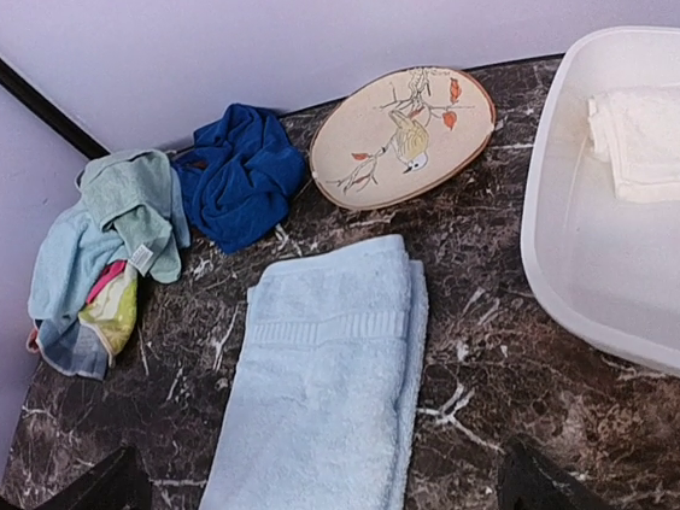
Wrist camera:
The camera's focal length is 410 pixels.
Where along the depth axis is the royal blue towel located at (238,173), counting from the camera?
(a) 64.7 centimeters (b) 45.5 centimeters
(b)
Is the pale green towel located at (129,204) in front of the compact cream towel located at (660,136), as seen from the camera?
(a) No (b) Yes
(a)
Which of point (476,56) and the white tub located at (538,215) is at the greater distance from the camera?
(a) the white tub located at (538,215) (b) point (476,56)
(b)
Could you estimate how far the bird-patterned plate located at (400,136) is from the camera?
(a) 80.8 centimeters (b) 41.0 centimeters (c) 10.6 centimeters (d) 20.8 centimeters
(b)
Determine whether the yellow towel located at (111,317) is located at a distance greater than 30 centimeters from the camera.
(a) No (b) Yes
(b)
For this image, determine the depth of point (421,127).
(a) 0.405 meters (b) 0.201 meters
(a)
